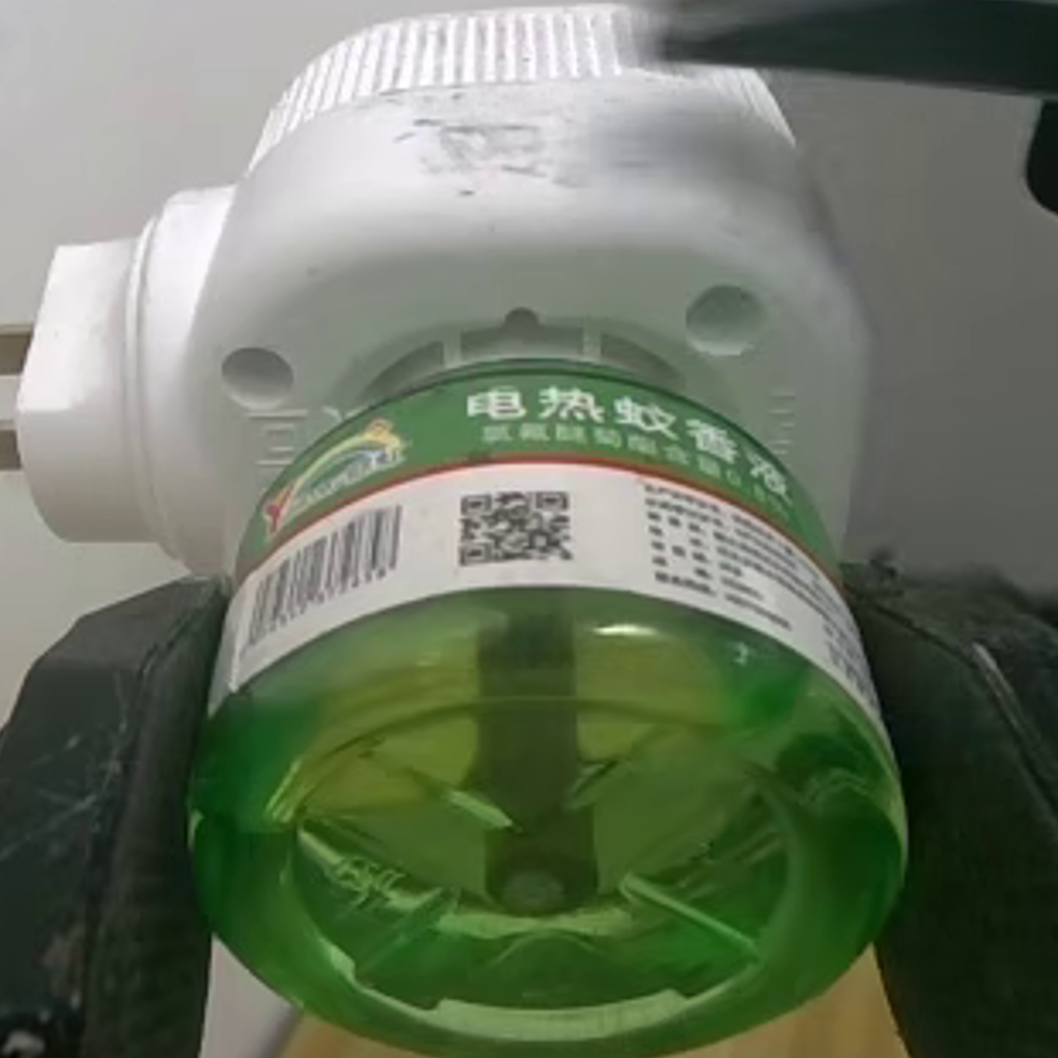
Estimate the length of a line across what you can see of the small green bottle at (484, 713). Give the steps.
Real size ≈ 3.7 cm
Edge pixels: (213, 713), (875, 713)
Size in the image = 875 − 213 = 662 px
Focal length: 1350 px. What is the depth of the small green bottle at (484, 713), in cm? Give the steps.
Depth = focal length × real size / size in the image = 1350 × 3.7 / 662 = 7.5 cm
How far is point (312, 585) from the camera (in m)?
0.077
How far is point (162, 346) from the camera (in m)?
0.103
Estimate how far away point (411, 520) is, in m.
0.077
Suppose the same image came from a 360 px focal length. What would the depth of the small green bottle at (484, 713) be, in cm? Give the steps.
Depth = focal length × real size / size in the image = 360 × 3.7 / 662 = 2.0 cm
